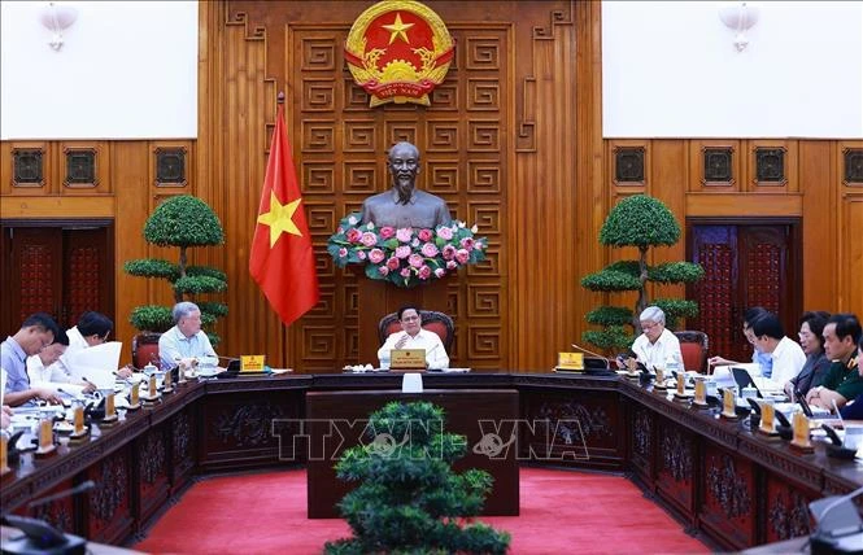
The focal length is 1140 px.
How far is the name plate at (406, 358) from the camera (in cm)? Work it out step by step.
Edges: (389, 359), (426, 359)
True size ~ 22.1 cm
Size in pixels = 426 - 389 = 37 px
Depth = focal length * true size / size in pixels = 1140 * 22.1 / 37 = 680.9 cm
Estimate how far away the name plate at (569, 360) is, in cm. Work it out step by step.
Edges: (557, 360), (583, 361)
True size ~ 16.4 cm
Size in pixels = sqrt((583 - 557)**2 + (361 - 360)**2) = 26 px
Depth = focal length * true size / size in pixels = 1140 * 16.4 / 26 = 719.1 cm
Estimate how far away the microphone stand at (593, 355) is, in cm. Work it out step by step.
Edges: (571, 343), (611, 369)
True size ~ 30.0 cm
Size in pixels = sqrt((611 - 571)**2 + (369 - 343)**2) = 48 px
Depth = focal length * true size / size in pixels = 1140 * 30.0 / 48 = 712.5 cm
